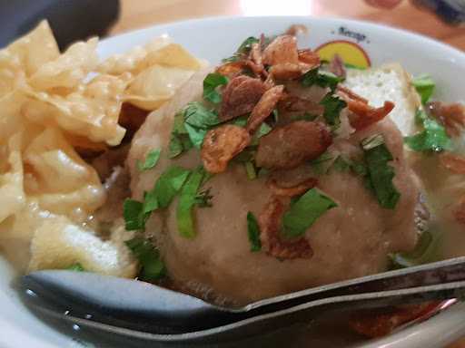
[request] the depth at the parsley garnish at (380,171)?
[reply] 26.5 cm
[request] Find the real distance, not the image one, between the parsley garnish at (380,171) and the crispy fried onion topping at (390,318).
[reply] 4.4 cm
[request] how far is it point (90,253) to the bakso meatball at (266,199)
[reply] 6.1 cm
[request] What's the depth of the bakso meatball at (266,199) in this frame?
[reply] 25.9 cm
